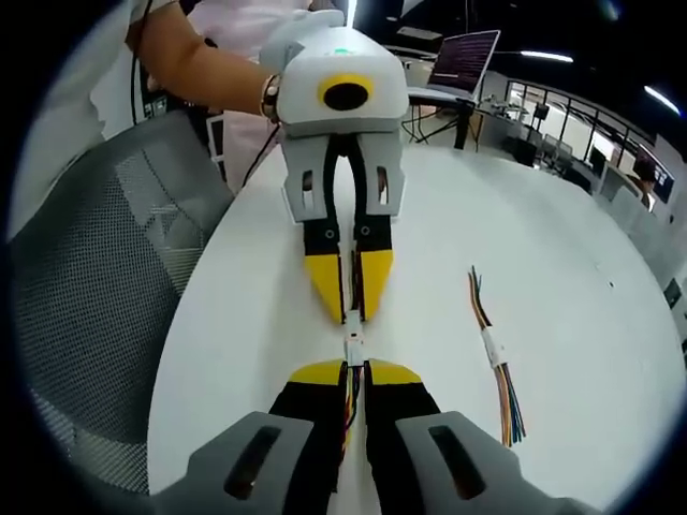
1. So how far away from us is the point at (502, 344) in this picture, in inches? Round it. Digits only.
6
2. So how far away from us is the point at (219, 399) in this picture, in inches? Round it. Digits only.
4
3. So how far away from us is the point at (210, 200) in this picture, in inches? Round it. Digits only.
11
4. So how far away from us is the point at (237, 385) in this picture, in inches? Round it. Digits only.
5
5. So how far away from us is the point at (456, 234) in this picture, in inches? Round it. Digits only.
10
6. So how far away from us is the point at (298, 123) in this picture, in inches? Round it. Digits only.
4
